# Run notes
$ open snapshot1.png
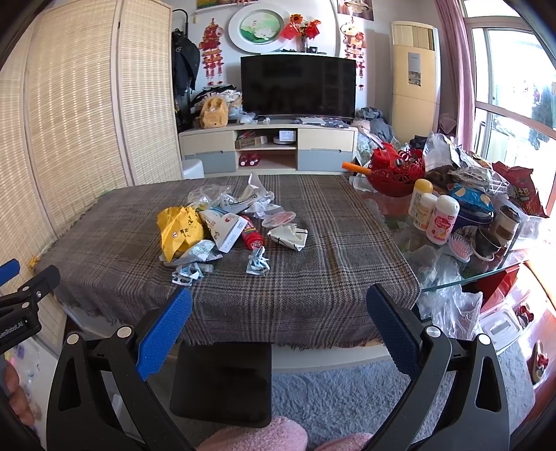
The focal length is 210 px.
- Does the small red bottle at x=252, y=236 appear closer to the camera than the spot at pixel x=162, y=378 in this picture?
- Yes
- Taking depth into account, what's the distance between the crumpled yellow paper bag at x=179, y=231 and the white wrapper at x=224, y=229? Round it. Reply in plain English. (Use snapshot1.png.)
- Measured point to point, the crumpled yellow paper bag at x=179, y=231 and the white wrapper at x=224, y=229 are 8 cm apart.
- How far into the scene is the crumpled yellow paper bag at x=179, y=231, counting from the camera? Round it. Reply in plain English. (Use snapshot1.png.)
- Along the camera's viewing axis, the crumpled yellow paper bag at x=179, y=231 is 32 cm out.
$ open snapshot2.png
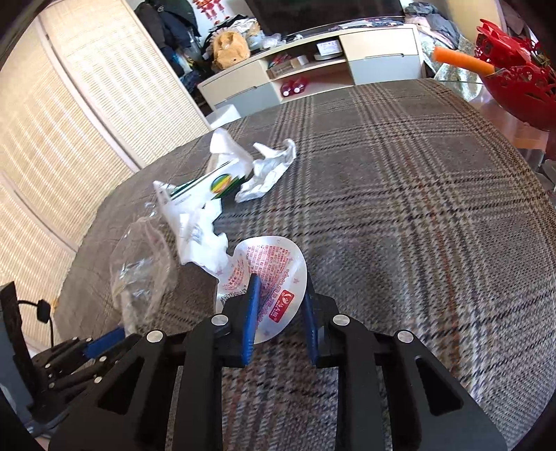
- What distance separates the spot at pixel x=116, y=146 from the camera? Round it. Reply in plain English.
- The z-distance from the camera to the spot at pixel x=116, y=146 is 60 cm.
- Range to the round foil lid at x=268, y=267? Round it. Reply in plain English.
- The round foil lid at x=268, y=267 has a depth from the camera of 12 cm.
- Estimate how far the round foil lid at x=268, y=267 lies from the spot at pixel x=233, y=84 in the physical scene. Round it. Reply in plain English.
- The spot at pixel x=233, y=84 and the round foil lid at x=268, y=267 sit about 145 cm from each other.
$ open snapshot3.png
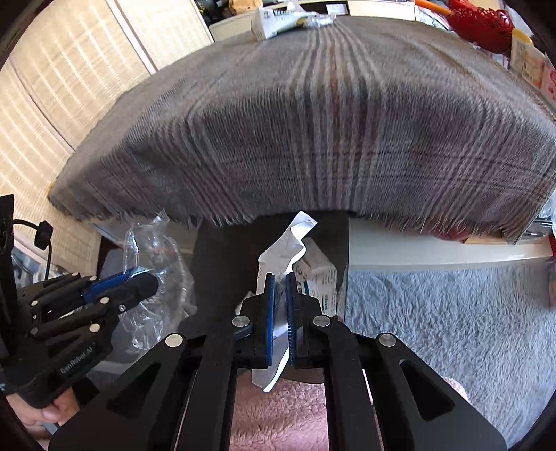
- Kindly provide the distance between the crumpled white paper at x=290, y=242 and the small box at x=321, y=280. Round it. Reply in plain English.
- Between the crumpled white paper at x=290, y=242 and the small box at x=321, y=280, the distance is 14 cm.
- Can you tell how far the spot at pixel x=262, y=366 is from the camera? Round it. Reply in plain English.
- The range from the camera to the spot at pixel x=262, y=366 is 7 cm.
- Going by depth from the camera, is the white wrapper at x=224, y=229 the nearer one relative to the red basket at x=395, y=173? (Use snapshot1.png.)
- Yes
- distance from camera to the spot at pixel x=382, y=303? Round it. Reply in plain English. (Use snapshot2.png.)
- From where the picture was taken, the spot at pixel x=382, y=303 is about 10 cm away.
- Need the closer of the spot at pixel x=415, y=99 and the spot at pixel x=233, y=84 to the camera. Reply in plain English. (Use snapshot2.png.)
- In the depth comparison of the spot at pixel x=415, y=99 and the spot at pixel x=233, y=84, the closer one is the spot at pixel x=415, y=99.
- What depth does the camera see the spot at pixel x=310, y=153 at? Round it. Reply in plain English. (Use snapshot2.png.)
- The picture puts the spot at pixel x=310, y=153 at a depth of 21 cm.
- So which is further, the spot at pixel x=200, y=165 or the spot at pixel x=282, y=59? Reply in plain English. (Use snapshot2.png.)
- Ranking the spot at pixel x=200, y=165 and the spot at pixel x=282, y=59 by depth, the farther comes out as the spot at pixel x=282, y=59.
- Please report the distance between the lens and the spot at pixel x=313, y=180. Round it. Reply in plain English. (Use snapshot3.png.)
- The distance from the camera to the spot at pixel x=313, y=180 is 17 cm.
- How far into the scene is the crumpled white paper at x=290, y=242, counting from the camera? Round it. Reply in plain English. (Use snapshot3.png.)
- Relative to the camera, the crumpled white paper at x=290, y=242 sits at a depth of 14 cm.
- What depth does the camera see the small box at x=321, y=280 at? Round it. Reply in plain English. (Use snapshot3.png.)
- The small box at x=321, y=280 lies at roughly 26 cm from the camera.
